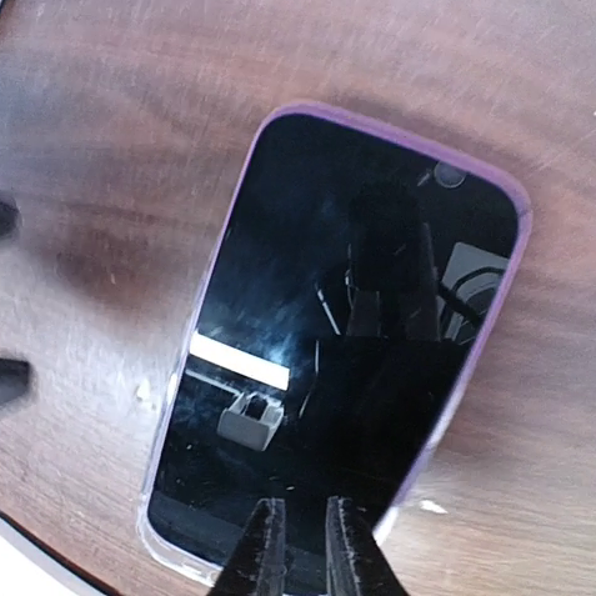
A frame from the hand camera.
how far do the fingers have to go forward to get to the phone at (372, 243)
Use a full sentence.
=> In the gripper's forward direction, the gap from the tips to the phone at (372, 243) measures 1.4in.
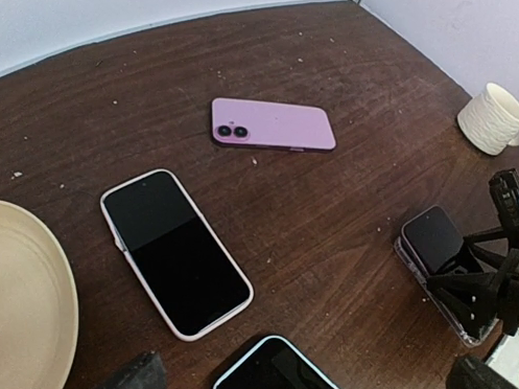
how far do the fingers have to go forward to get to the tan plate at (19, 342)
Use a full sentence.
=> In the gripper's forward direction, the gap from the tips to the tan plate at (19, 342) measures 2.5in.
